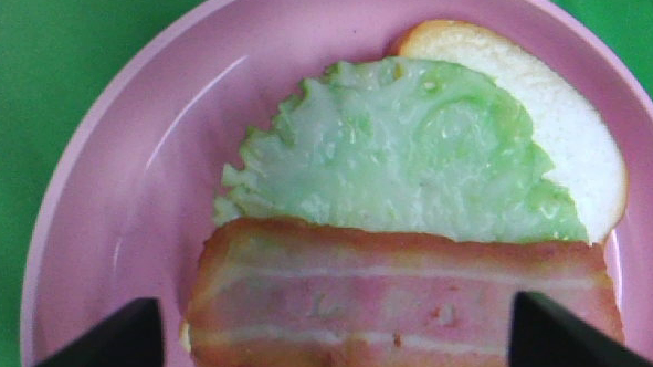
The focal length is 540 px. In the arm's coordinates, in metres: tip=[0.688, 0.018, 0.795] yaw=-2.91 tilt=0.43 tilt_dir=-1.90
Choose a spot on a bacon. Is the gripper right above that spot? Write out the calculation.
Bacon: at (324, 307)
Spot straight below the gripper: (306, 303)
Offset right in the image ≈ 0.005 m
Offset up in the image ≈ -0.001 m
Image right, in the arm's axes = (cos(yaw), sin(yaw)) = (cos(-2.91), sin(-2.91)) = (-0.973, -0.230)
Image up, in the arm's axes = (-sin(yaw), cos(yaw)) = (0.230, -0.973)
Move = offset right · image right + offset up · image up = 0.005 · (-0.973, -0.230) + (-0.001) · (0.230, -0.973) = (-0.005, 0.000) m
Target = tip + move = (0.688, 0.018) + (-0.005, 0.000) = (0.683, 0.018) m
Length of the move = √((-0.005)² + 0.000²) = 0.005 m
Lined up (within 0.02 m)? 0.005 < 0.02, so yes
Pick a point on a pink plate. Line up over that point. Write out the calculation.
Pink plate: at (123, 226)
Spot straight below the gripper: (306, 303)
Offset right in the image ≈ -0.050 m
Offset up in the image ≈ 0.020 m
Image right, in the arm's axes = (cos(yaw), sin(yaw)) = (cos(-2.91), sin(-2.91)) = (-0.973, -0.230)
Image up, in the arm's axes = (-sin(yaw), cos(yaw)) = (0.230, -0.973)
Move = offset right · image right + offset up · image up = -0.050 · (-0.973, -0.230) + 0.020 · (0.230, -0.973) = (0.053, -0.008) m
Target = tip + move = (0.688, 0.018) + (0.053, -0.008) = (0.741, 0.010) m
Length of the move = √(0.053² + (-0.008)²) = 0.054 m
Lined up before moving (within 0.02 m)? 0.054 ≥ 0.02, so no
